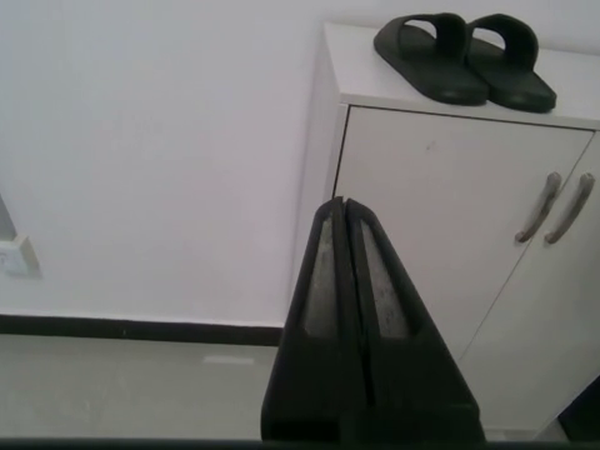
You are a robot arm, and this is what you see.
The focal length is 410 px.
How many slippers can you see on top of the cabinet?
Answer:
There are two slippers on top of the cabinet.
In the actual world, point (231, 44) is how far from the cabinet located at (438, 213)? No need to be exact.
Answer:
~44 centimetres
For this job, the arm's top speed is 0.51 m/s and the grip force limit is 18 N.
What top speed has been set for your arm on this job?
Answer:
My arm's top speed is set to 0.51 m/s.
Am I right that point (195, 298) is closer to the camera than point (431, 53), or not? True or false?
Answer:
false
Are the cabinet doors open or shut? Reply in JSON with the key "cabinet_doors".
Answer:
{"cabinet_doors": "shut"}
camera to the black slippers located at (465, 56) distance pls
No need to be exact.
Answer:
~49 centimetres
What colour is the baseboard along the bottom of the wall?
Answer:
Black
How much is the distance from the black slippers located at (465, 56) to point (195, 298)? No need to be exact.
Answer:
~80 centimetres
